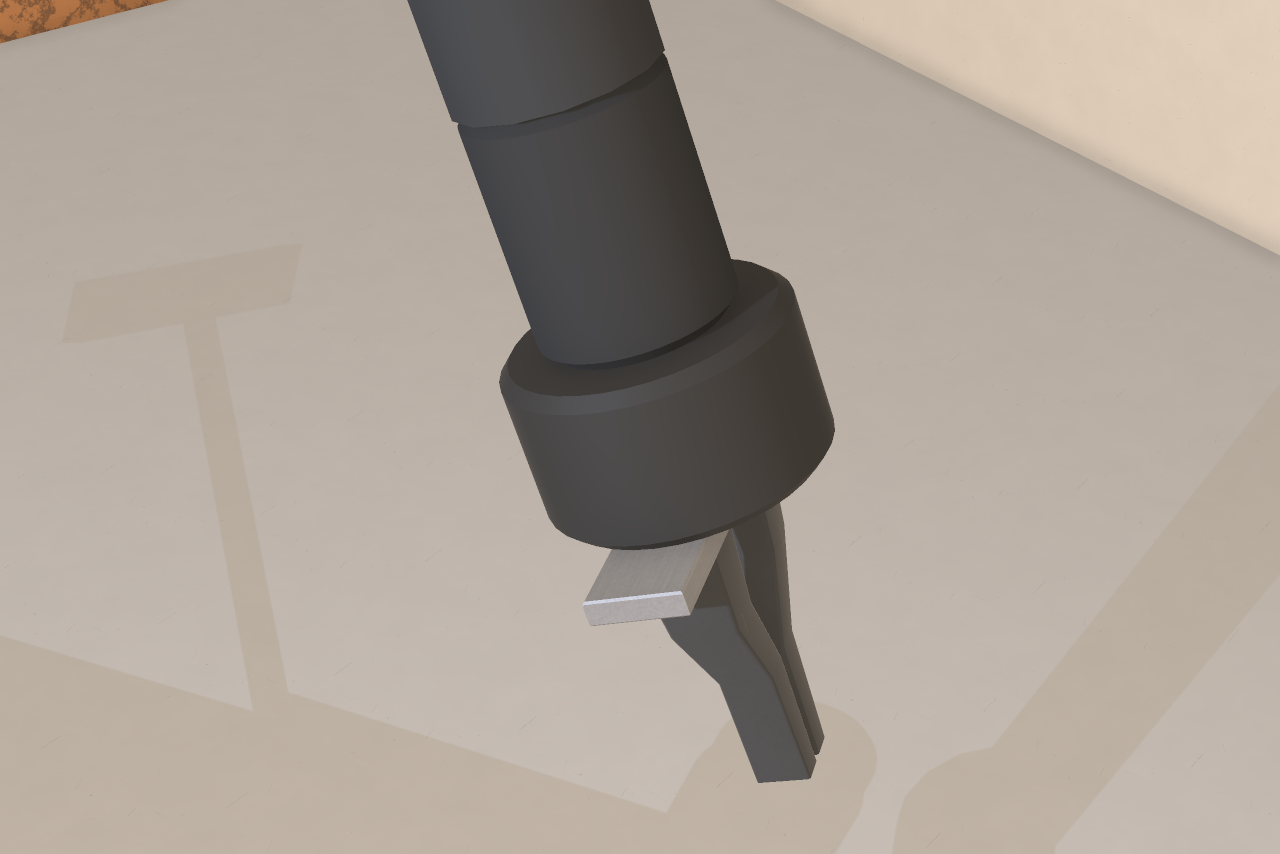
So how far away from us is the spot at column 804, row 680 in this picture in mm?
514
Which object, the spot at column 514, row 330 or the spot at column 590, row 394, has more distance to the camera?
spot at column 514, row 330
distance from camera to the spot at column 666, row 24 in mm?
4064
